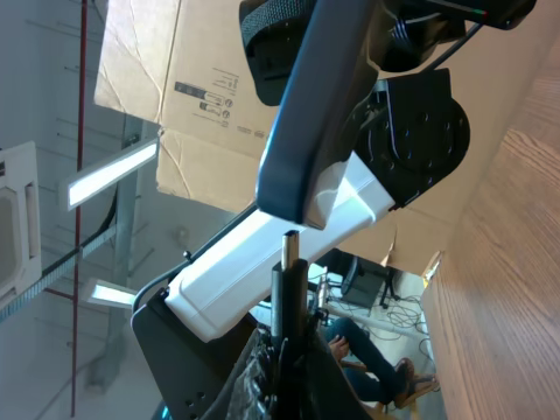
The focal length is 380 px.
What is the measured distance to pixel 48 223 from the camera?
3.49 m

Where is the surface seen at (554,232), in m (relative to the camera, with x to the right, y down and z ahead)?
(0.354, 0.029, 0.466)

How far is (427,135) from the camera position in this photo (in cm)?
22.0

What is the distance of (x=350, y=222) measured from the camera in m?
0.25

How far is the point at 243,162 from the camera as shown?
32.40 inches

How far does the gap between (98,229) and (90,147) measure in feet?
2.82

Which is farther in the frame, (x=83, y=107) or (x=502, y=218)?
(x=83, y=107)

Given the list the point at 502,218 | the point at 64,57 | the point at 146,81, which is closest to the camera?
the point at 502,218

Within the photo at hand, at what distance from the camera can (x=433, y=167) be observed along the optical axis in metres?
0.23

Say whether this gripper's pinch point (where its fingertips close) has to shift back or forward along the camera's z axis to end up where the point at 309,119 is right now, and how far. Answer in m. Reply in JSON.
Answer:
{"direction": "back", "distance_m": 0.037}

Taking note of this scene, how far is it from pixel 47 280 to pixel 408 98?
361.0cm

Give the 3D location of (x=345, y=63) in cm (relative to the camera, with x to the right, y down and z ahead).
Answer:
(1.0, -2.3, 5.8)

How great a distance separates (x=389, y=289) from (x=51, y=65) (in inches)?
138.71

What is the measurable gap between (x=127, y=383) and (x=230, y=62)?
15.409ft

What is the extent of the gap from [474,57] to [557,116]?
0.19 m

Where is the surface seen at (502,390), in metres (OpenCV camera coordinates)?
(0.285, 0.231, 0.468)

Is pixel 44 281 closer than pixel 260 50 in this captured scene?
No

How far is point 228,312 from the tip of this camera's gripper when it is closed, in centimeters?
20.1

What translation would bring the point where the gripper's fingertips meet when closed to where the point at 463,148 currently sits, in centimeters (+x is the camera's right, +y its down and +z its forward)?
(10.7, -7.2, 12.9)

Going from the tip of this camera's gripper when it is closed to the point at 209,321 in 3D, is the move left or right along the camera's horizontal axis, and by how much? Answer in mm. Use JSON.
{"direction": "left", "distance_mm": 57}

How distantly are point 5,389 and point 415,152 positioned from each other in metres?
4.60

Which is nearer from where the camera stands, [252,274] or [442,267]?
[252,274]

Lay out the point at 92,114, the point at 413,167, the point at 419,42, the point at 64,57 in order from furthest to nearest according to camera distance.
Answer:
the point at 92,114 → the point at 64,57 → the point at 413,167 → the point at 419,42

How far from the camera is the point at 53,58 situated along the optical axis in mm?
3058

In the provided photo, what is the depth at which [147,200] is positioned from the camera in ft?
14.47

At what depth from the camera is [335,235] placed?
0.25 metres

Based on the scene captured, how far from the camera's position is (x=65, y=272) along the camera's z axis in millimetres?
3417
